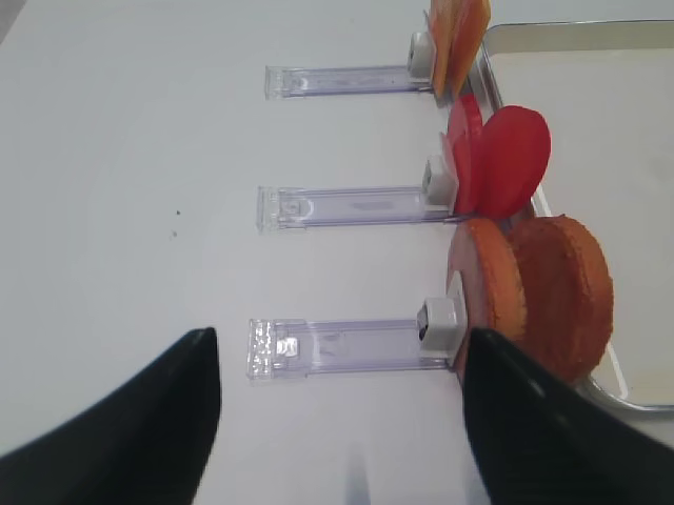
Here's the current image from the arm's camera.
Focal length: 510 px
Camera-to-pixel (x=320, y=198) range?
(1) 10 inches
(2) 16 inches
(2)
What's the distance to pixel (x=206, y=484) from the camera position?
(1) 11 inches
(2) 8 inches
(1)
what is distance between pixel (x=484, y=248) and pixel (x=320, y=198)
(1) 10 inches
(2) 7 inches
(3) 16 inches
(2)
Pixel (x=293, y=354) and pixel (x=484, y=248): which is further from the camera?
(1) pixel (x=484, y=248)
(2) pixel (x=293, y=354)
(2)
I need to know which is nearer the camera, pixel (x=251, y=115) or pixel (x=409, y=378).
(1) pixel (x=251, y=115)
(2) pixel (x=409, y=378)
(2)
